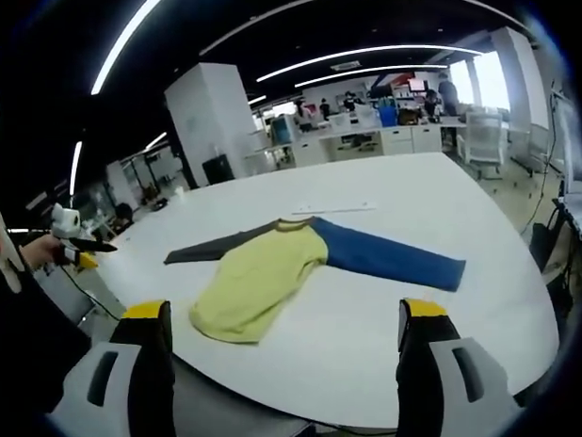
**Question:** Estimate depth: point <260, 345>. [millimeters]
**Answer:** 301 mm

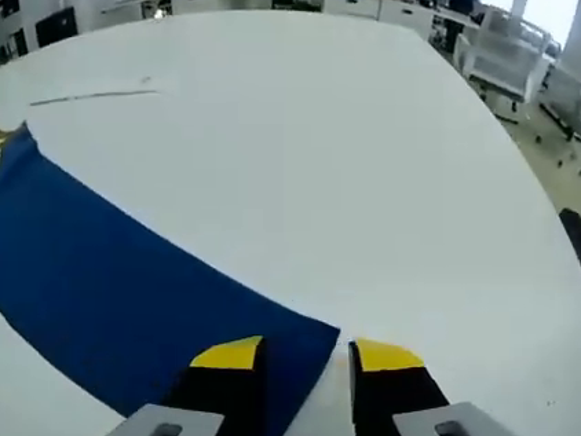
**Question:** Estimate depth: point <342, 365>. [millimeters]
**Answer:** 121 mm

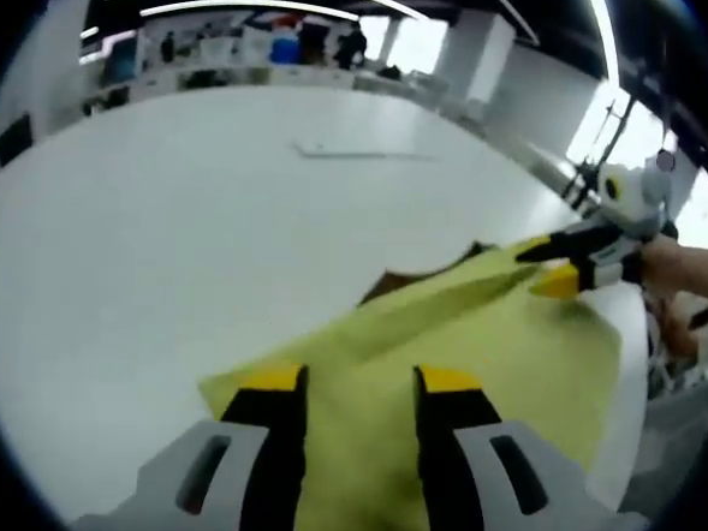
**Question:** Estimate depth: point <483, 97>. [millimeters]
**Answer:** 3206 mm

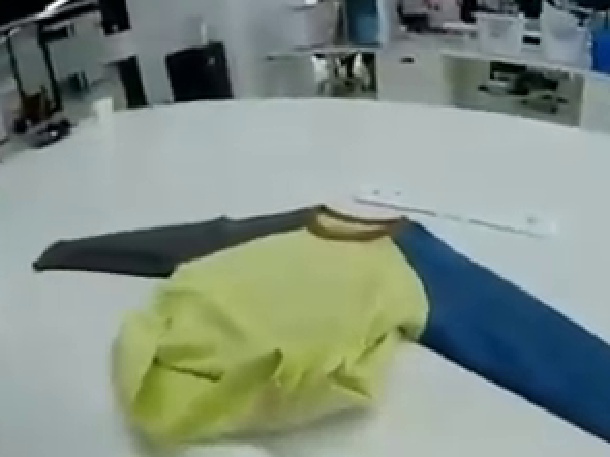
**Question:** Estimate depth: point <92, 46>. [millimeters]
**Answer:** 5211 mm

